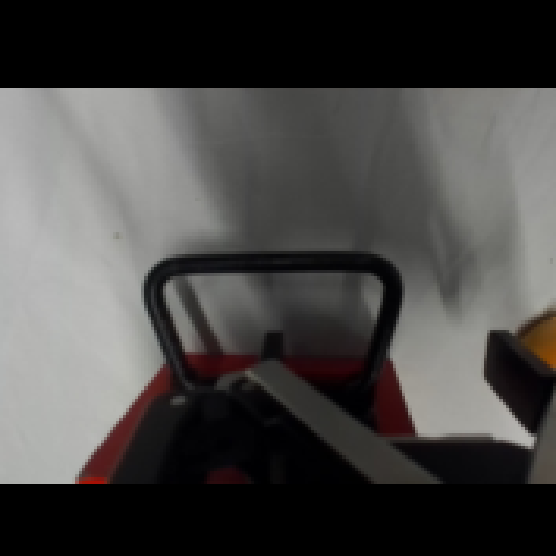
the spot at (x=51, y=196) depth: 17.8cm.
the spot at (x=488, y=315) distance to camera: 17.9cm.
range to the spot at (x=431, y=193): 16.1cm.
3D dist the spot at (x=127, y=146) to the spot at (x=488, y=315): 18.3cm.
